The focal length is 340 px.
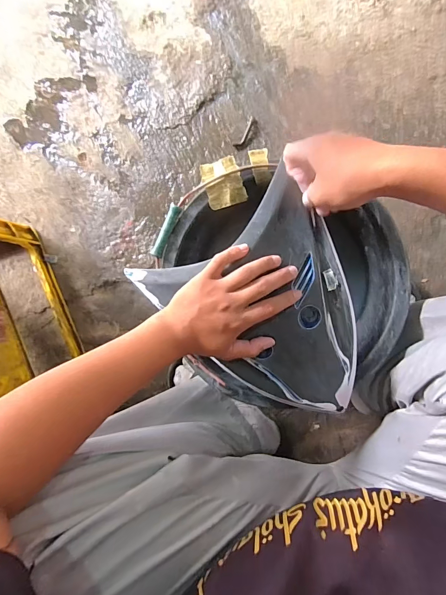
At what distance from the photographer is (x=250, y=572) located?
262 mm

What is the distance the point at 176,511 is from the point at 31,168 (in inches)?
30.95

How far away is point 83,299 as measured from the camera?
79.2 centimetres

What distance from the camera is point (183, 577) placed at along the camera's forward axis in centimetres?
32.6

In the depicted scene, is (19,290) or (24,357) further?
(19,290)

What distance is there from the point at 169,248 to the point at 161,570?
0.357m

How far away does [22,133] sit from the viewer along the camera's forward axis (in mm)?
817

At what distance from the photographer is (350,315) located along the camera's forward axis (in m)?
0.414

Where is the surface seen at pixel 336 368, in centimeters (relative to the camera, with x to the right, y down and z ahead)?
(15.0, 9.2, 41.9)

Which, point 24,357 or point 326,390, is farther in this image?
point 24,357

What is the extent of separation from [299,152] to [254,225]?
93 mm

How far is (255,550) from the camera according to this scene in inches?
11.20

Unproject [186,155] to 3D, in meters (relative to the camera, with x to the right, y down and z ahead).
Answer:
(-0.068, -0.298, 0.728)

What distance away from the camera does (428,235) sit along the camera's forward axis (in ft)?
2.090

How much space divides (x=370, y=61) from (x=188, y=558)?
2.784 feet

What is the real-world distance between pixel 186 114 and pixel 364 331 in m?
0.573

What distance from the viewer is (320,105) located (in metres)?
0.667

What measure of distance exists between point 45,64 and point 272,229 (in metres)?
0.726

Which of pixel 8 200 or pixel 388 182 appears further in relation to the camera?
pixel 8 200

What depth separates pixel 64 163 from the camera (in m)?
0.795

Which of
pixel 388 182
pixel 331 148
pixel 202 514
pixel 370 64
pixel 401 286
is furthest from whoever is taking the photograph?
pixel 370 64

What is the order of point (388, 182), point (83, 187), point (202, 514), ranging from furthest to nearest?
1. point (83, 187)
2. point (202, 514)
3. point (388, 182)

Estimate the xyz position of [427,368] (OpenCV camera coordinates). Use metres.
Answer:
(0.226, 0.078, 0.345)
